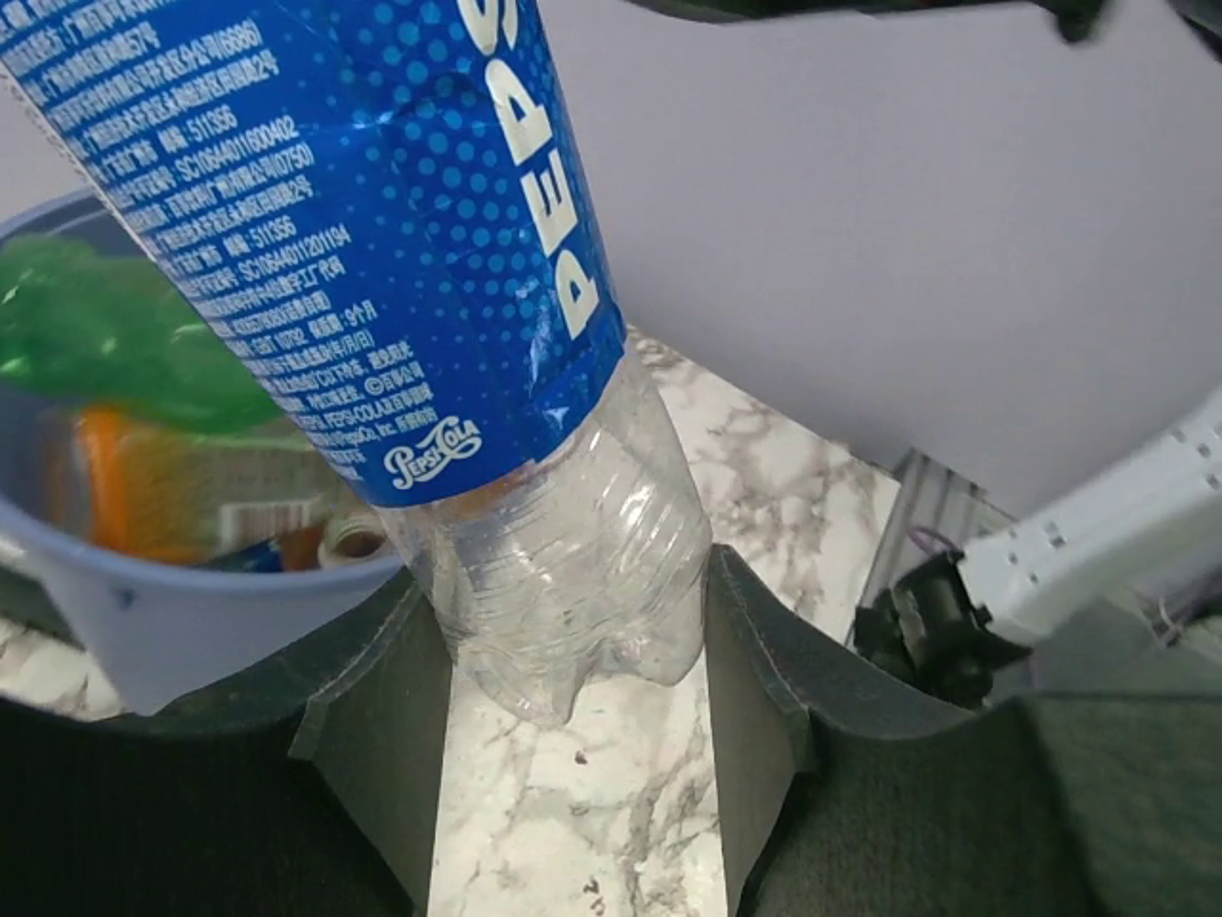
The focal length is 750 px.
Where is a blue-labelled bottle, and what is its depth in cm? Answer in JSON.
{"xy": [350, 176], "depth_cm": 7.6}
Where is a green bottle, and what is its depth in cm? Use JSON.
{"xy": [96, 329], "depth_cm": 25.3}
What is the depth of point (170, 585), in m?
0.228
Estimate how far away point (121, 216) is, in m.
0.080
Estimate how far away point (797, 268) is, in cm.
76.5
